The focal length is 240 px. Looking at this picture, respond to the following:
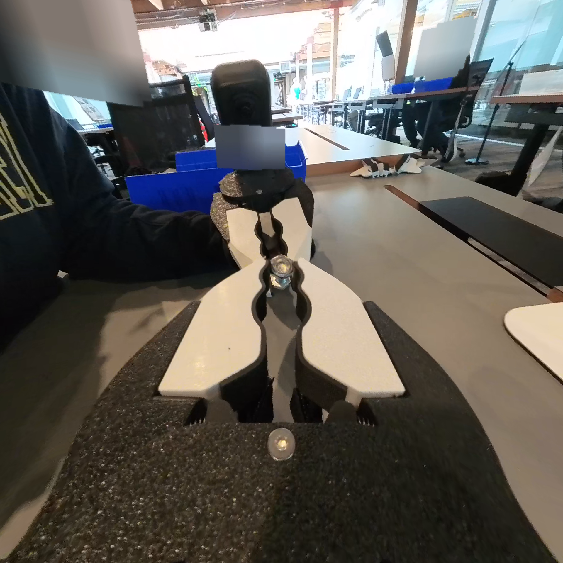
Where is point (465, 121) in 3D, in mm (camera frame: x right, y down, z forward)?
(2274, -1977, 2919)

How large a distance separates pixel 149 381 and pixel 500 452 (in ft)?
0.62

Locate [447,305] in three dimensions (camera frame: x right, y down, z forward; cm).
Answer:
(16.0, 2.3, 22.7)

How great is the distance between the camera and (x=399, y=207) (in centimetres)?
42.7

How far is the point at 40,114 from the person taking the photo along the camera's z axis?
0.25 meters

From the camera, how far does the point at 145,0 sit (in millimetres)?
4633

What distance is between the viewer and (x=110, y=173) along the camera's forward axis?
3281 millimetres

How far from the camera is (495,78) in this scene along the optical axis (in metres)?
3.85

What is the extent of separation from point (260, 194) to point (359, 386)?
0.19 meters

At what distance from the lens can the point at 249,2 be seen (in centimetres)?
476.0

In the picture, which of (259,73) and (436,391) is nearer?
(436,391)

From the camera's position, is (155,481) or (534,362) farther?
(534,362)

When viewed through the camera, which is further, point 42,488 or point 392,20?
point 392,20

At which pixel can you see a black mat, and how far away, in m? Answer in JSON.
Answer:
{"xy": [487, 228], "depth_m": 0.336}

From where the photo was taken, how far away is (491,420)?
14.8 cm

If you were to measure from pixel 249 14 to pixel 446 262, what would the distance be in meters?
7.16

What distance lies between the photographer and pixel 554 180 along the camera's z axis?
225.5 centimetres

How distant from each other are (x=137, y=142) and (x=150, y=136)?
0.250 feet

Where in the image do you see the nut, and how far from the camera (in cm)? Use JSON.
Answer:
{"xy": [280, 283], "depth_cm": 14.3}
